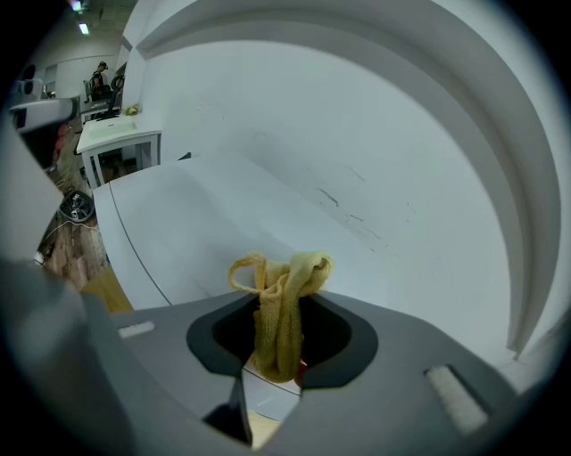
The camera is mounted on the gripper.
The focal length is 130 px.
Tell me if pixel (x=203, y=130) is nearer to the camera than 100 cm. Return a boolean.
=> True
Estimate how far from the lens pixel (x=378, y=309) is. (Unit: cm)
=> Around 6.4 cm.
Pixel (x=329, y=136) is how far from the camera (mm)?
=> Around 308 mm.
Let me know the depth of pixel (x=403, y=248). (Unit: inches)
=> Around 12.9 in.
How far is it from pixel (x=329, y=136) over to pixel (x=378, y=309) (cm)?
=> Around 37.6 cm.
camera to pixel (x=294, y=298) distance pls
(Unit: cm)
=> Around 8.8 cm.
